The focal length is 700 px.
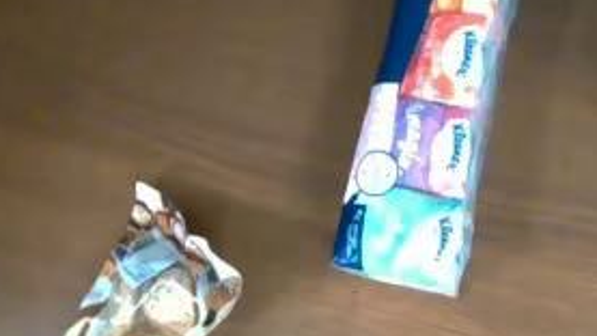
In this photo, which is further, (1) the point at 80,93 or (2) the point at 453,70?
(1) the point at 80,93

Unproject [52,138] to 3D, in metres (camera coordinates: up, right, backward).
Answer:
(0.022, -0.190, -0.543)

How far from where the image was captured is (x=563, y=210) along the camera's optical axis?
434 mm

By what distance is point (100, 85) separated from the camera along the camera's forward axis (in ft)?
1.780

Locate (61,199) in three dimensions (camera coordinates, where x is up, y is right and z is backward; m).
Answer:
(-0.024, -0.179, -0.529)

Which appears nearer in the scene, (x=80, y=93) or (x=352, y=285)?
(x=352, y=285)

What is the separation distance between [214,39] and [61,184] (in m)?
0.159

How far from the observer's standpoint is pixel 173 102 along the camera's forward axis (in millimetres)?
523

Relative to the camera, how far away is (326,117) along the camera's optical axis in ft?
1.604

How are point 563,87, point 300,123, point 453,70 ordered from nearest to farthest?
point 453,70 < point 563,87 < point 300,123

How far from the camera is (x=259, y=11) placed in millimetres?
521

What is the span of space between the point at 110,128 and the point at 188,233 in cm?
11.9

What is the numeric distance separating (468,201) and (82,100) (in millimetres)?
308

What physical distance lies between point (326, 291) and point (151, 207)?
138mm

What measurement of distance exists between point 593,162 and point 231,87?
252 millimetres

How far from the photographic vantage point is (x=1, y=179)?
1.795 feet

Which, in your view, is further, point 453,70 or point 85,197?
point 85,197

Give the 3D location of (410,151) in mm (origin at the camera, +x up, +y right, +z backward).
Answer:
(9, 65, -406)

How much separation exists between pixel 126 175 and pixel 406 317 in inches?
9.01

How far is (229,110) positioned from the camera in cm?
50.9

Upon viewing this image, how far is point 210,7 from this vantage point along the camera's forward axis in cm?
53.3

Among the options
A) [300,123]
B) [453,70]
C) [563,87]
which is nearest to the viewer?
[453,70]

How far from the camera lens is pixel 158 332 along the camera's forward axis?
0.440m
